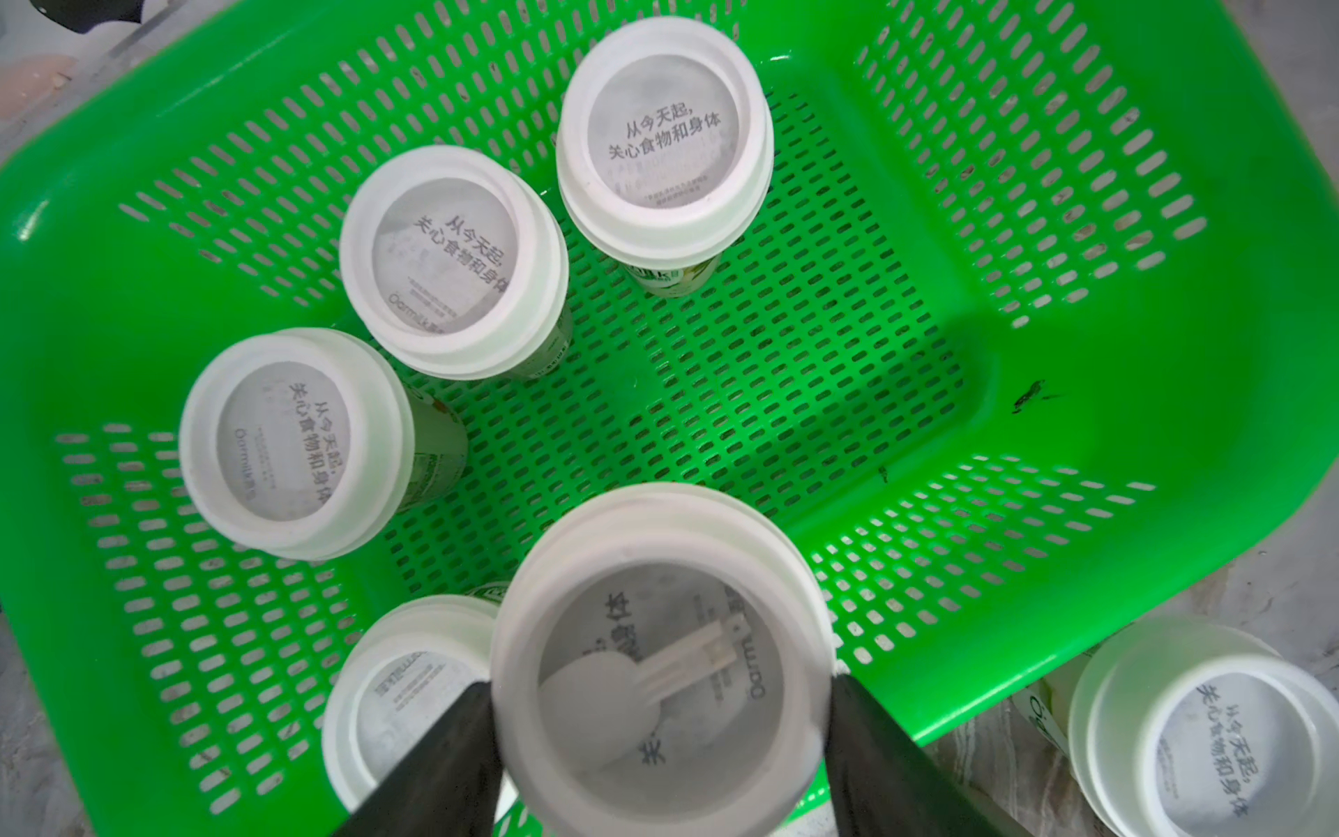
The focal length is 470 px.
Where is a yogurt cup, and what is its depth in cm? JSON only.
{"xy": [667, 117], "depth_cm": 14.5}
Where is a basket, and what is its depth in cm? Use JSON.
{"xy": [1001, 356], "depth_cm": 20.1}
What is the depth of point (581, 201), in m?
0.145
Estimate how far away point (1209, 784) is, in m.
0.141
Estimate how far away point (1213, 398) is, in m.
0.133
